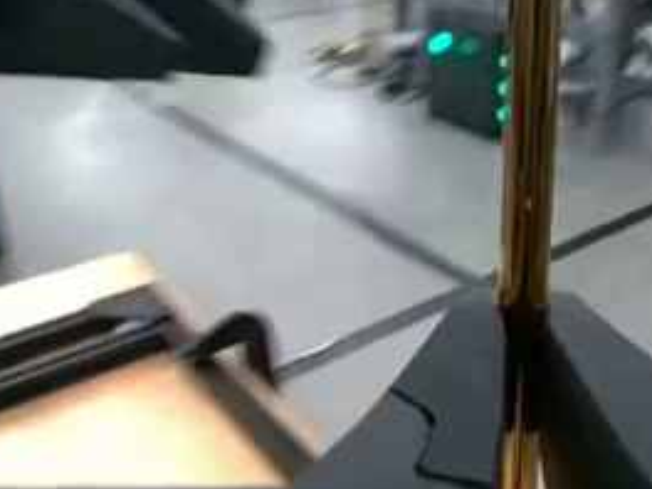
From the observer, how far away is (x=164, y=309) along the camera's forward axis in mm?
727

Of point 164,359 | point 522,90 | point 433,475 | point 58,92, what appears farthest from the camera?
point 58,92

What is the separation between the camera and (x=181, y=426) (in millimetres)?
621

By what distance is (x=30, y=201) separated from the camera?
10.243ft

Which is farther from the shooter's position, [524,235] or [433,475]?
[524,235]

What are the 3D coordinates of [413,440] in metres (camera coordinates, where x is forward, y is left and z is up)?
(0.066, -0.007, -0.016)

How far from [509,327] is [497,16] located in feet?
11.622

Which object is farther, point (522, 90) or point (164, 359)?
point (164, 359)

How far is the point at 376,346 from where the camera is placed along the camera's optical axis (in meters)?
2.158

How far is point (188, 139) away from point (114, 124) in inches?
17.38

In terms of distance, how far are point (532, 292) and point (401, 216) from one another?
9.120ft

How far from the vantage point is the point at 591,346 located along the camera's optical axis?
83mm

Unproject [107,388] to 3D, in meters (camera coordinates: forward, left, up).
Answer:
(0.668, 0.167, -0.112)

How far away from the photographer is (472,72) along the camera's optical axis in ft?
11.417

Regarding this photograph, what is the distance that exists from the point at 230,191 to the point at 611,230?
141.3 cm

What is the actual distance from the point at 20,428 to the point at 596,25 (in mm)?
2998

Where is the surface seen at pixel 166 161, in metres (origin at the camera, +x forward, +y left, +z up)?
(3.429, 0.640, 0.347)

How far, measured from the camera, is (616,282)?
7.695 ft

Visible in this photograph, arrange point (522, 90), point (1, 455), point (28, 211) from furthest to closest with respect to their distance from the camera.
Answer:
point (28, 211), point (1, 455), point (522, 90)

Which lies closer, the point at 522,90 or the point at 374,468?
the point at 374,468

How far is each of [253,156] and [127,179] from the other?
0.510 meters

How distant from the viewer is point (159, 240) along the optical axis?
2.786 m

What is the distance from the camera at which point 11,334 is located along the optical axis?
71.0 cm
